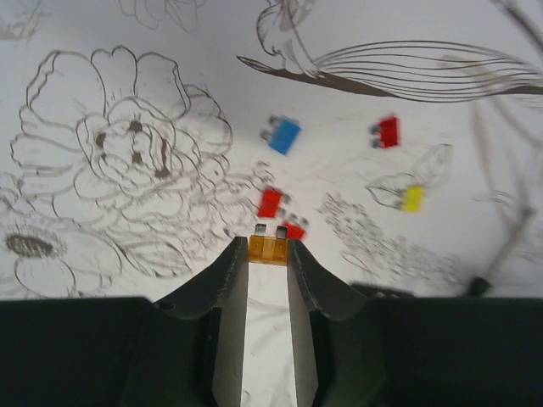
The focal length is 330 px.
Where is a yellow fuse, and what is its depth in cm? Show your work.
Location: (413, 197)
Edges: (410, 211), (417, 186)
Size in pixels = sqrt((417 - 410)**2 + (211 - 186)**2) = 26 px
Real size ~ 1.9 cm
Depth = focal length * real size / size in pixels = 330 * 1.9 / 26 = 24.1 cm
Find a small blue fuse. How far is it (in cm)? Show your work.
Location: (285, 129)
Edges: (271, 148), (288, 118)
Size in pixels = sqrt((288 - 271)**2 + (148 - 118)**2) = 34 px
Real size ~ 2.0 cm
Depth = focal length * real size / size in pixels = 330 * 2.0 / 34 = 19.4 cm
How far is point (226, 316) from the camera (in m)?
0.073
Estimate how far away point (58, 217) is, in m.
0.186
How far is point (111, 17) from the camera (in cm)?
15.5
